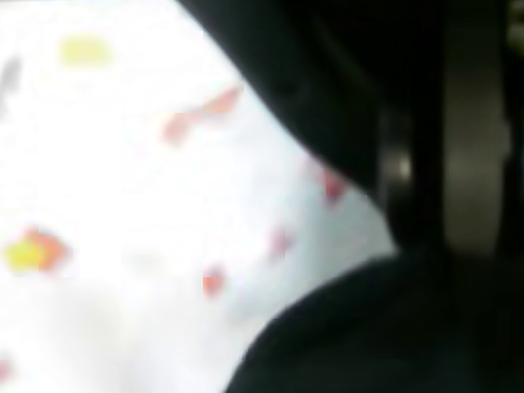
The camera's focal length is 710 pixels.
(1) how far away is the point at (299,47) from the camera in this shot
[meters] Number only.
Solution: 0.076
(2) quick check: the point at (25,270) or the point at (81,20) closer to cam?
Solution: point at (25,270)
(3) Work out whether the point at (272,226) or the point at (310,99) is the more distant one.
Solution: point at (272,226)
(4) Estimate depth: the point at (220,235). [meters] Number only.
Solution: 0.145
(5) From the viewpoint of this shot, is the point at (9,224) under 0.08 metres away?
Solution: No.
